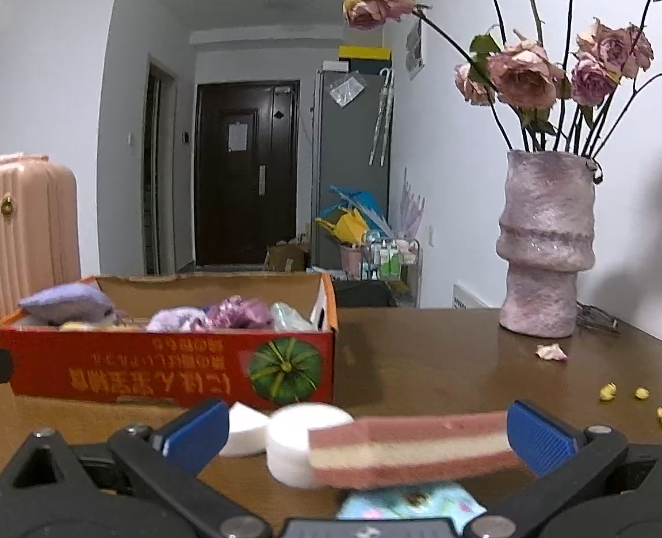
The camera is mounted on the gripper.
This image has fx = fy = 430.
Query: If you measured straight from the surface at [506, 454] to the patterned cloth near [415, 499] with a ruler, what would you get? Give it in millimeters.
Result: Roughly 60mm.
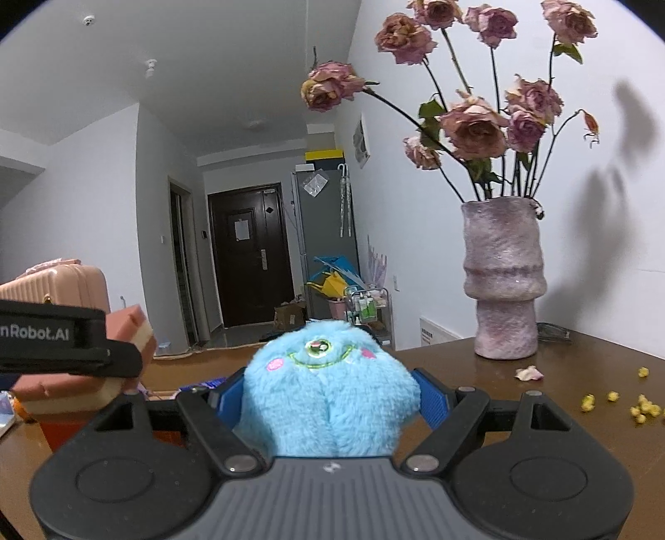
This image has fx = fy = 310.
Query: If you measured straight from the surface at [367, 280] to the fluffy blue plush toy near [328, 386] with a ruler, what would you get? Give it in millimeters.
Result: Roughly 2605mm.
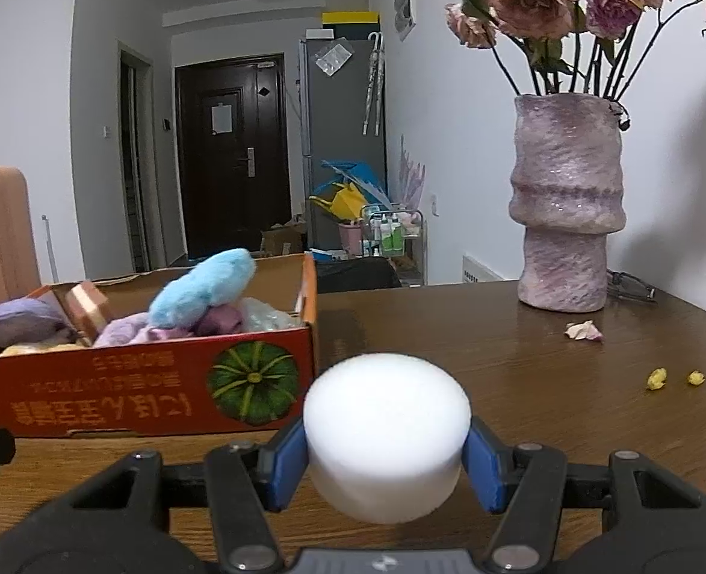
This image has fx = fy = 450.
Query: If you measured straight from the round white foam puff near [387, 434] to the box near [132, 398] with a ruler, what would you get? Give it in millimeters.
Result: Roughly 217mm.
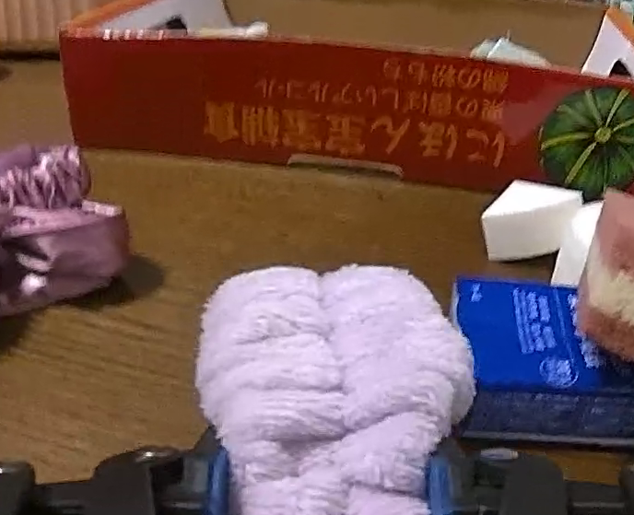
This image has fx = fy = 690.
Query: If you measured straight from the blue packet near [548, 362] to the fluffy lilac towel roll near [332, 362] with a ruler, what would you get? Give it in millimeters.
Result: Roughly 89mm.
